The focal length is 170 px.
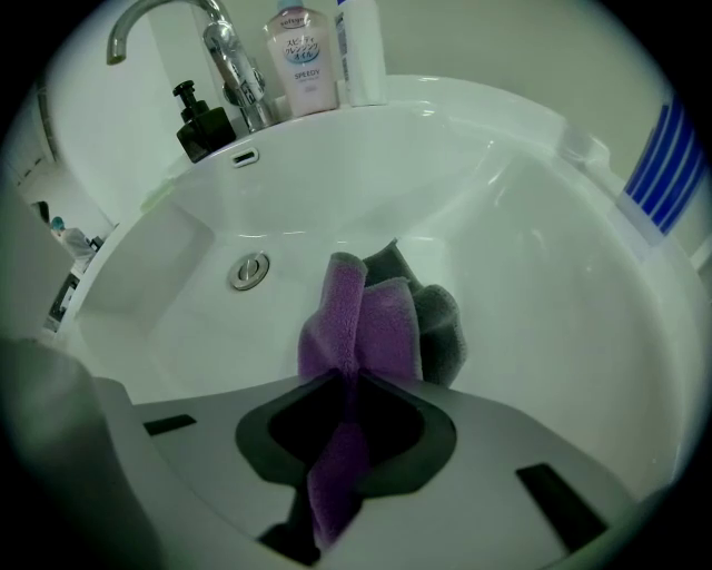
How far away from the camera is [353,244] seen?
20.7 cm

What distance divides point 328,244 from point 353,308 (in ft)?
0.43

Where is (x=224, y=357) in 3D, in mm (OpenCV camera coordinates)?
(-152, 83, 163)

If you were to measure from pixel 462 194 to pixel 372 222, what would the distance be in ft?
0.32

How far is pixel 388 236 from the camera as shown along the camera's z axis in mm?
190

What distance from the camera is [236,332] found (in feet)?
0.58

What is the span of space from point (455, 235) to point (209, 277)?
34.8 cm

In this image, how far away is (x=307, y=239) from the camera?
22.4 cm

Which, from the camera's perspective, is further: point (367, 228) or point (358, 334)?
point (367, 228)

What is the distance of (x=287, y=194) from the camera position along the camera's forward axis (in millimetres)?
188

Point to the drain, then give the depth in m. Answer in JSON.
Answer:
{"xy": [249, 272], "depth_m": 0.217}

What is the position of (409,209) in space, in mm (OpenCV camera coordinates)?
(60, -82, 162)

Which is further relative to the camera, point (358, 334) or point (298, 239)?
point (298, 239)

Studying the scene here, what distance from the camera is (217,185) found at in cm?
19.8

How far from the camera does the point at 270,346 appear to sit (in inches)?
6.45

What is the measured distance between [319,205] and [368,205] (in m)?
0.06

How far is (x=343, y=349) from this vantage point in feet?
0.34

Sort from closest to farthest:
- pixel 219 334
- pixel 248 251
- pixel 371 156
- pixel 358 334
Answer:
pixel 358 334 < pixel 371 156 < pixel 219 334 < pixel 248 251

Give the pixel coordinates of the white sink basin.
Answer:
[535,278]
